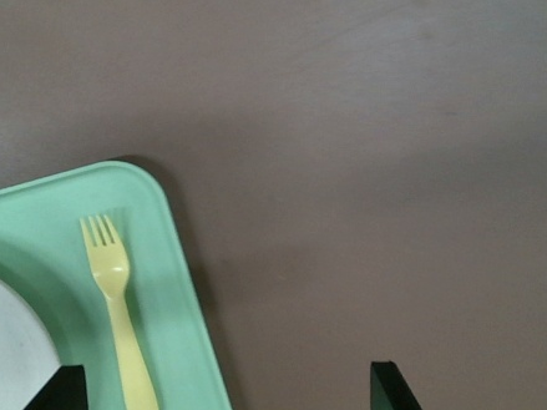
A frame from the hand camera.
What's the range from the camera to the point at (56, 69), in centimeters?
30 centimeters

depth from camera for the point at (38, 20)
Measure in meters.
0.29 meters

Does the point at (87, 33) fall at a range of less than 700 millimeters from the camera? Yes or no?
yes

